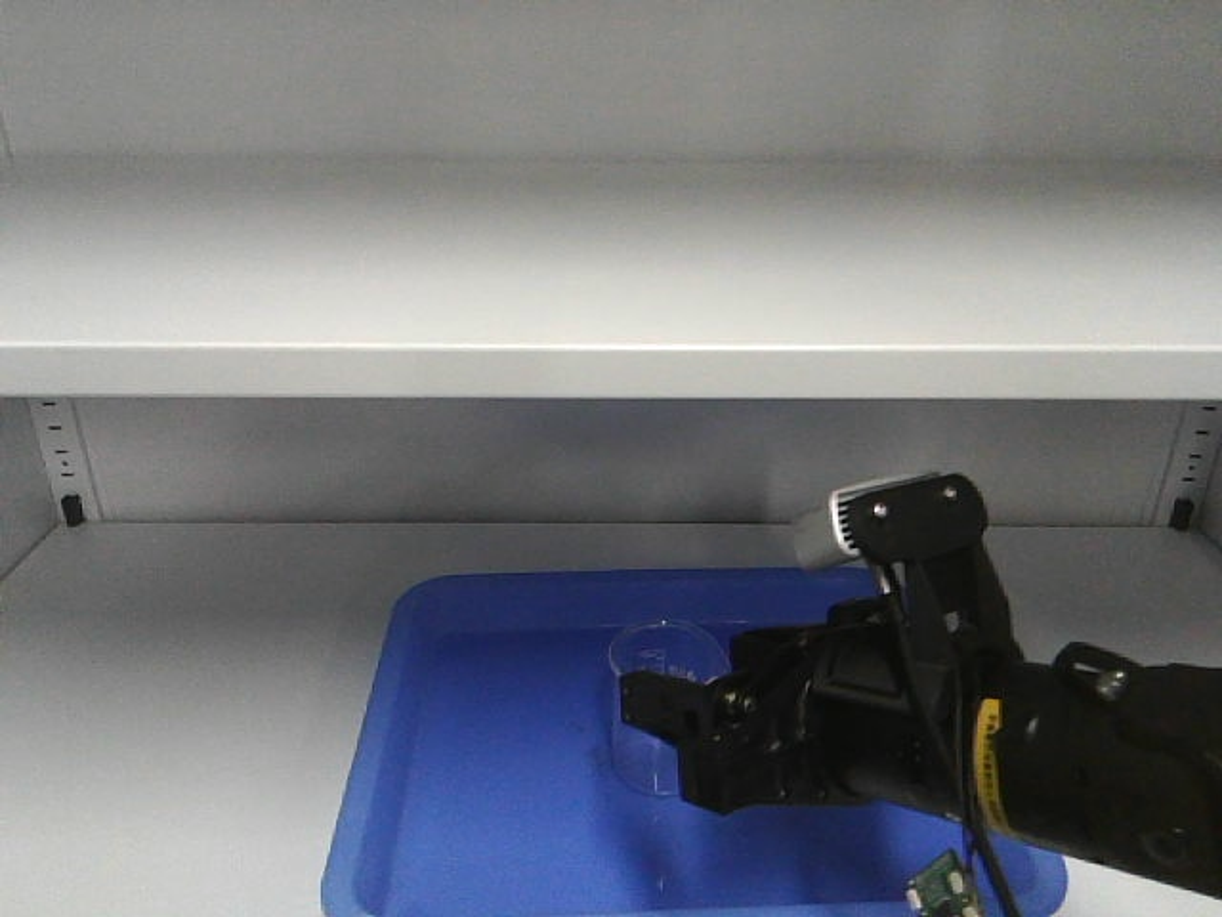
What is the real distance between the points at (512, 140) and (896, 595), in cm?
43.7
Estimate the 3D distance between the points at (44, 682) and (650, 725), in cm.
40.6
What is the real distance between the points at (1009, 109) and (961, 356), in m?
0.40
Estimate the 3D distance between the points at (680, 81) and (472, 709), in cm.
42.0
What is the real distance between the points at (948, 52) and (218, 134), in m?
0.48
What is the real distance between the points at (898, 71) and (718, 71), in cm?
11.8
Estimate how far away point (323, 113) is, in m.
0.63
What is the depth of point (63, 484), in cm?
72.5
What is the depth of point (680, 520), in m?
0.75
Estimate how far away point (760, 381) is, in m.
0.31
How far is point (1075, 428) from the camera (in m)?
0.72
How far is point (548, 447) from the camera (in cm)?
73.0
